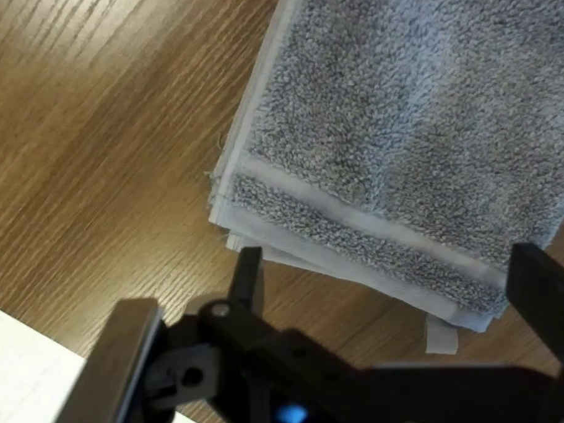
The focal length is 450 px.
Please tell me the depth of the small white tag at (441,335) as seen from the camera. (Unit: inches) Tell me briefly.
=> 10 inches from the camera.
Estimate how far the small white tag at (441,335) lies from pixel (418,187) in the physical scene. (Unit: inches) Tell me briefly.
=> It's about 4 inches.
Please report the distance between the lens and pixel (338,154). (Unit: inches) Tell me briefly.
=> 9 inches or so.
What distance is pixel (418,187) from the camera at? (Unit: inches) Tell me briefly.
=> Close to 9 inches.
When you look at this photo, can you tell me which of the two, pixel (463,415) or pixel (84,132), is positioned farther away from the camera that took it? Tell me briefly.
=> Pixel (84,132), by depth.
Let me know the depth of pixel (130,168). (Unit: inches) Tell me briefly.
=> Looks like 10 inches.
